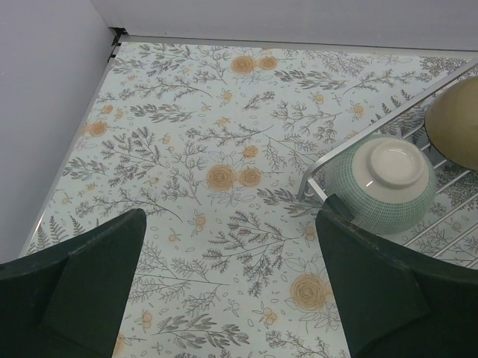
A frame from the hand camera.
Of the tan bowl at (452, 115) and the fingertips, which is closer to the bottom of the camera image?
the fingertips

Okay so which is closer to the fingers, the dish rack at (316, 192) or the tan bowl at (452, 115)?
dish rack

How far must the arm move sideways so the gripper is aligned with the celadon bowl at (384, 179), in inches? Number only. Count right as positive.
5.5

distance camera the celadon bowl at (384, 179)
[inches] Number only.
10.5

